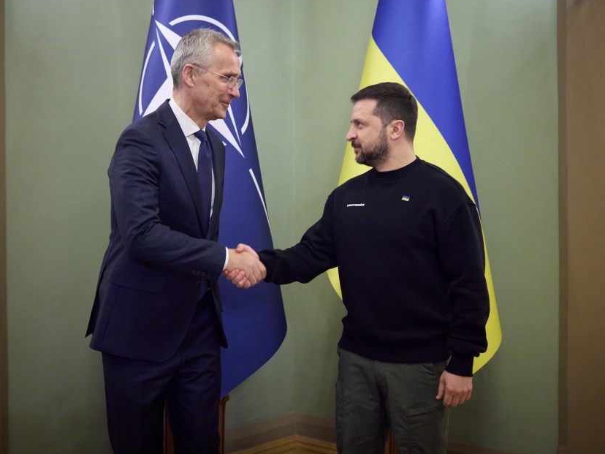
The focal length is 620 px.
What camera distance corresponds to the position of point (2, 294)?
93.1 inches

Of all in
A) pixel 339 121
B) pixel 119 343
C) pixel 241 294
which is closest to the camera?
pixel 119 343

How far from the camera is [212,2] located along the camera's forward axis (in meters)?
2.55

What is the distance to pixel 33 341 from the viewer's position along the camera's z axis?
8.14ft

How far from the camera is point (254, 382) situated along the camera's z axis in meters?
3.31

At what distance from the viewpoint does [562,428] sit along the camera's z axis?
104 inches

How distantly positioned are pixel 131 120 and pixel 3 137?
550 mm

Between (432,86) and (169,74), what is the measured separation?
1.06 m

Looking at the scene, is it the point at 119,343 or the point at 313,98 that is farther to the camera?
the point at 313,98

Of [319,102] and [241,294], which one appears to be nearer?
[241,294]

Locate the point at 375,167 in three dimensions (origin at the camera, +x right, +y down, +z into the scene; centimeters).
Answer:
(25, -20, 210)

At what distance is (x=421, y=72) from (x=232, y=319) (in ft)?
4.18

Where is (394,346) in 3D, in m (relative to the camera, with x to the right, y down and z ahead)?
(0.28, 0.37, 1.91)

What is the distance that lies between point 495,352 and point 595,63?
126 cm

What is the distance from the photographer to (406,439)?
189 cm

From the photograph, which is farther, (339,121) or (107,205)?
(339,121)

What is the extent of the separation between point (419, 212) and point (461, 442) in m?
1.50

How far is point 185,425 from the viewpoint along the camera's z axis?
1.93 meters

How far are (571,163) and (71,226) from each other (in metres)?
2.11

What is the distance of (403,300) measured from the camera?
192cm

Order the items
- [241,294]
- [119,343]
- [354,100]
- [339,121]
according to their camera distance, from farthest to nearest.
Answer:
[339,121], [241,294], [354,100], [119,343]

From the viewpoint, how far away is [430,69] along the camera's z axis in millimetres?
2566

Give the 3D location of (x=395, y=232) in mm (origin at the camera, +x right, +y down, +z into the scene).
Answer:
(293, 18, 1948)
